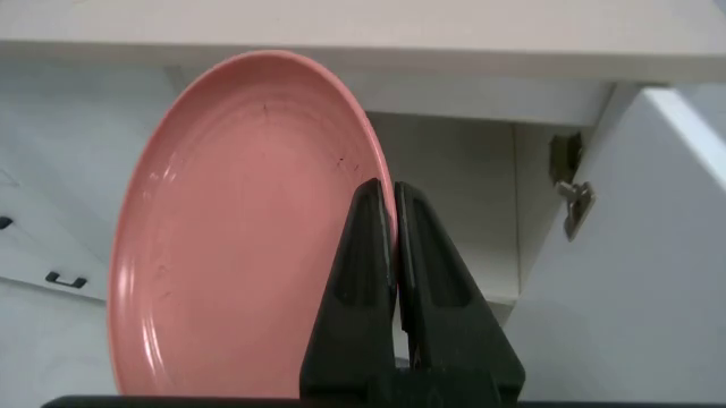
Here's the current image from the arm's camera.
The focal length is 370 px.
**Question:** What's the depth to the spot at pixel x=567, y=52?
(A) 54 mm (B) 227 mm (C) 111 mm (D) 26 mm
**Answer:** (B) 227 mm

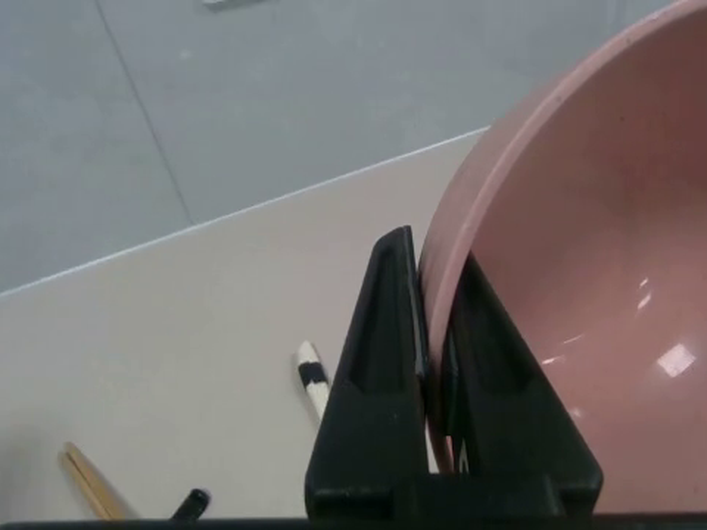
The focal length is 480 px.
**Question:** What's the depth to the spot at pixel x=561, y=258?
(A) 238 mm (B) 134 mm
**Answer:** (B) 134 mm

